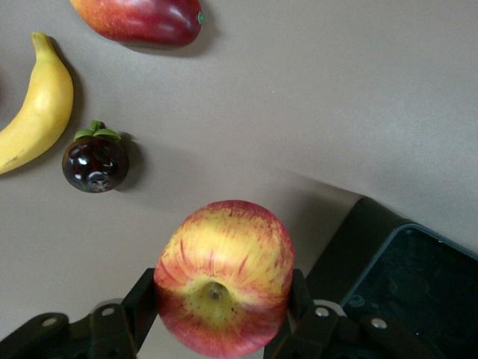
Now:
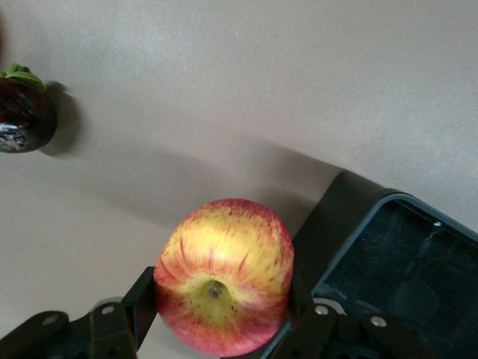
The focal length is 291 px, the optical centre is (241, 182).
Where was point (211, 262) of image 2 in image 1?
moved
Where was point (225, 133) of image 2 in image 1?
[264, 169]
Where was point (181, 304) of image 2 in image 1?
moved
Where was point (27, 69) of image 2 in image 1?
[103, 123]
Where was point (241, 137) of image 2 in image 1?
[277, 172]
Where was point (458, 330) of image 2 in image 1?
[465, 327]
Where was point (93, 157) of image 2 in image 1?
[155, 191]
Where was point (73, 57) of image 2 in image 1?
[140, 113]
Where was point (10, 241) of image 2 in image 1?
[84, 261]
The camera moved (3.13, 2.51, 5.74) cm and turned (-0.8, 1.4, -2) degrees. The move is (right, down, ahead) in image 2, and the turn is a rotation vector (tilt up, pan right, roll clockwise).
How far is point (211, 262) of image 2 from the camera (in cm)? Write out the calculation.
Same point in image 1: it moved, so can't triangulate
Depth ≈ 12.4 cm
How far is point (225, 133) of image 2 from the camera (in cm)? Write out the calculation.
Same point in image 1: (264, 169)
Lens distortion: small
Without the rotation = (264, 169) rotated by (0.8, -1.4, 2) degrees = (257, 166)
Parallax in y = 166 - 133 = 33 px
Pixels from centre = 166 - 182 = -16 px
Depth = (focal length * move down - pixels from centre * move ahead) / parallax = (291 * 2.51 - (-16) * 5.74) / 33 = (730.41 - (-91.84)) / 33 = 822.25 / 33 = 24.9 cm
